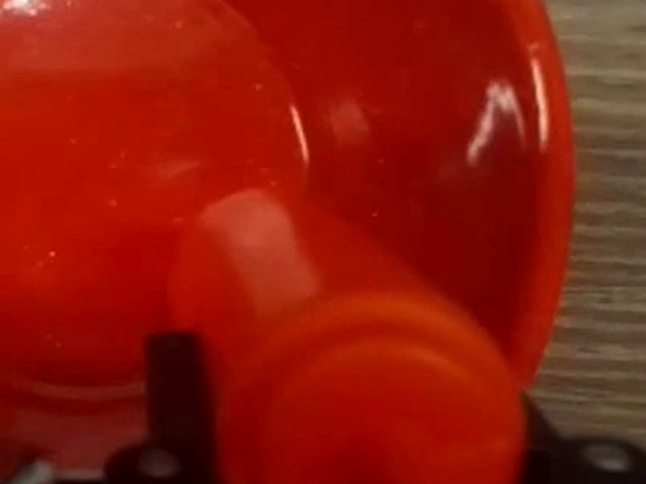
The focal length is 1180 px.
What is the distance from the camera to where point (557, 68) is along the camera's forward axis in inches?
7.44

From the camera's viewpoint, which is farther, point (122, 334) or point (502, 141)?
point (122, 334)

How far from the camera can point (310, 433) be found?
0.141 m

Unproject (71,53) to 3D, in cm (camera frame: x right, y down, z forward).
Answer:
(-5.1, -3.8, 23.5)

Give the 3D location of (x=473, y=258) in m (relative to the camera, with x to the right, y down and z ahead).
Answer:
(0.025, 0.003, 0.207)

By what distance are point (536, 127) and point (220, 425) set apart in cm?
7.7

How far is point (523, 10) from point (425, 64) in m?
0.028

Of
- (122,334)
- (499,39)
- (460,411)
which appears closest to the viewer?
(460,411)

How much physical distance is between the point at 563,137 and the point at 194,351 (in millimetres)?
70

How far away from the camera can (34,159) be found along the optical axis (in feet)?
0.775

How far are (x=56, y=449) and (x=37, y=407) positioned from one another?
1.1cm

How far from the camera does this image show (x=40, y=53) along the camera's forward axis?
0.767ft

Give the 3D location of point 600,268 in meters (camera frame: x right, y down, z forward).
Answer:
(0.057, 0.006, 0.264)

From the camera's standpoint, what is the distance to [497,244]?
0.202 meters

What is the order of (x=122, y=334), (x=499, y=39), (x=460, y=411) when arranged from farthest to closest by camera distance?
(x=122, y=334)
(x=499, y=39)
(x=460, y=411)

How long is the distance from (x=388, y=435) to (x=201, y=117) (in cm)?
11.3

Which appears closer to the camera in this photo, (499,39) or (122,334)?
(499,39)

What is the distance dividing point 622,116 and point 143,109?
0.327 feet

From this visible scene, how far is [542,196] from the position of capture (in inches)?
7.56

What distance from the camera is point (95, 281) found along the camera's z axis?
0.240m

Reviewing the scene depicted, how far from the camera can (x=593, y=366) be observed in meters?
0.267

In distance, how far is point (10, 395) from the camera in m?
0.236
